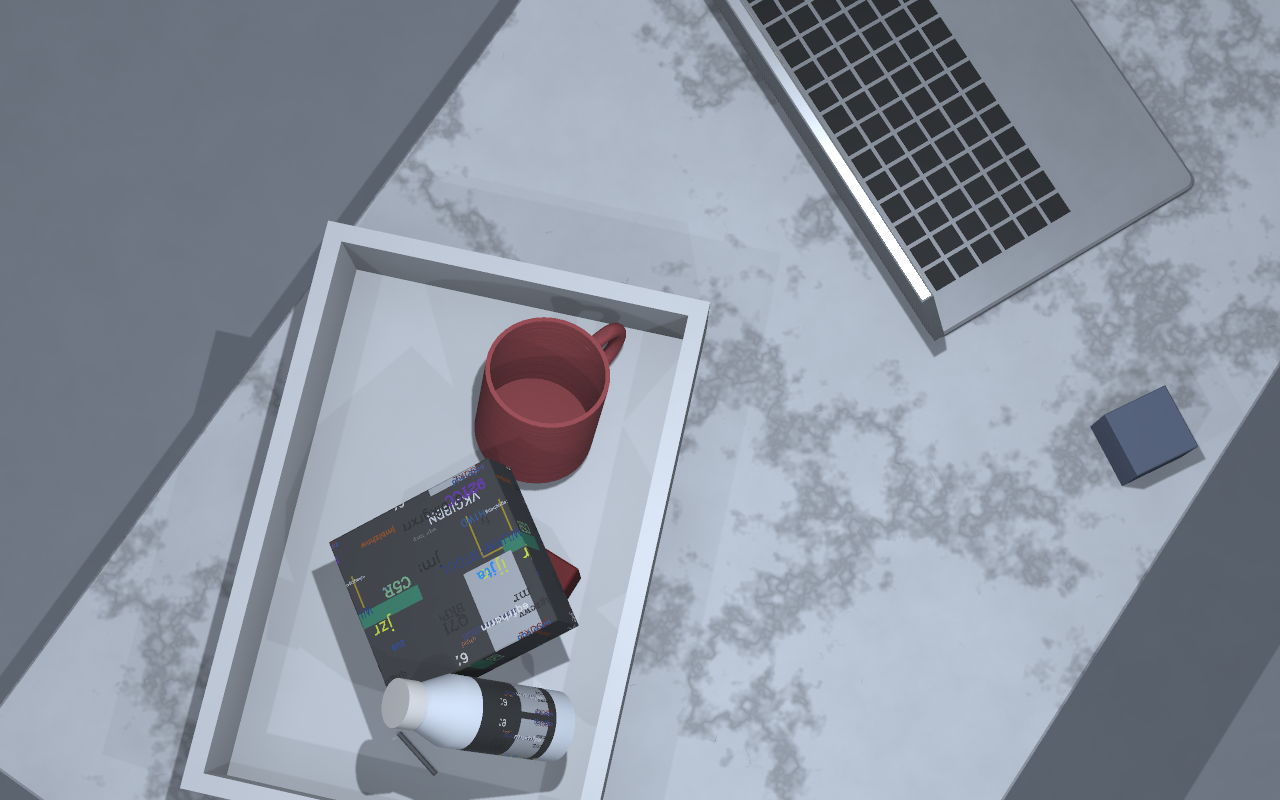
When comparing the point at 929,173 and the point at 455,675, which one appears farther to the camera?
the point at 929,173

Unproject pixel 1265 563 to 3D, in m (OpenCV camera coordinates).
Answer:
(0.681, 0.178, 2.195)

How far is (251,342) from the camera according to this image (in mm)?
2248

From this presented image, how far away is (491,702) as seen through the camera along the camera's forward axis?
1.229 meters

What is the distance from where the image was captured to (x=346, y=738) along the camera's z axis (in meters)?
1.345

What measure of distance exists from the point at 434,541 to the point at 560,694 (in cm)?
12.6

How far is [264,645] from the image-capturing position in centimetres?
135.8

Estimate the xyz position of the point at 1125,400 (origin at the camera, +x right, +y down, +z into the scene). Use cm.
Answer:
(33.5, 0.0, 139.1)

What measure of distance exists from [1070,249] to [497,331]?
402mm

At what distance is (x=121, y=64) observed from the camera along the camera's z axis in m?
2.314

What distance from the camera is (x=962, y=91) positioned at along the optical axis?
1.423 m

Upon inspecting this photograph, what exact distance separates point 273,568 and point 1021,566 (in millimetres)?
505

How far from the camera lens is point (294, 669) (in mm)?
1355

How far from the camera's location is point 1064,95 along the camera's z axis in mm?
1423

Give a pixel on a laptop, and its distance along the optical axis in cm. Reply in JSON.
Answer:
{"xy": [964, 136], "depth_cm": 141.6}

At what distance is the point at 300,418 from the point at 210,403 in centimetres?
93.9

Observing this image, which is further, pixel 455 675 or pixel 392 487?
pixel 392 487

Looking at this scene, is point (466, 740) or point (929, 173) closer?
point (466, 740)
